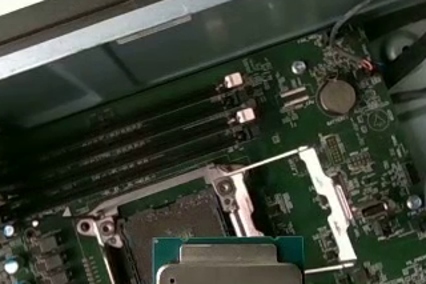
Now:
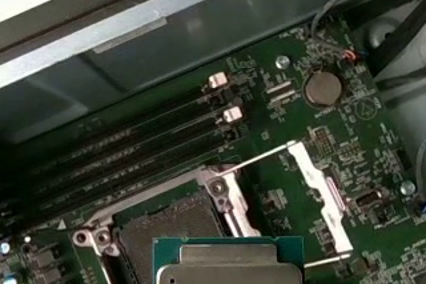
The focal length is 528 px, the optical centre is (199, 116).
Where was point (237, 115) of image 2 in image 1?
[250, 116]
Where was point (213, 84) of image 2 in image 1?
[228, 84]
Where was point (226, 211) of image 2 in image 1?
[232, 211]
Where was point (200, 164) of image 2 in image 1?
[209, 162]
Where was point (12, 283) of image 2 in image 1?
[13, 266]
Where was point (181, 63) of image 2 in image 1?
[199, 60]
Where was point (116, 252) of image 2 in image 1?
[119, 244]
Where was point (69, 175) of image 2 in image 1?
[78, 163]
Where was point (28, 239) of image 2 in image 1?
[34, 223]
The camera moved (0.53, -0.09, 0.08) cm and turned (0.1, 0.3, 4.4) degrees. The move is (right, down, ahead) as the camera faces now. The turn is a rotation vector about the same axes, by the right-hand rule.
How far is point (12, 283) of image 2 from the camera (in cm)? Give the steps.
Match in image 1: (13, 266)
Lens distortion: small
Without the rotation = (13, 266) rotated by (-0.1, -0.3, -4.4) degrees = (22, 281)
Parallax in x = 22 − 12 = 10 px
Pixels from centre = 22 − 199 = -177 px
Depth = (focal length × move right − pixels from centre × move ahead) / parallax = (528 × 0.53 − (-177) × 0.08) / 10 = (279.84 − (-14.16)) / 10 = 294 / 10 = 29.4 cm
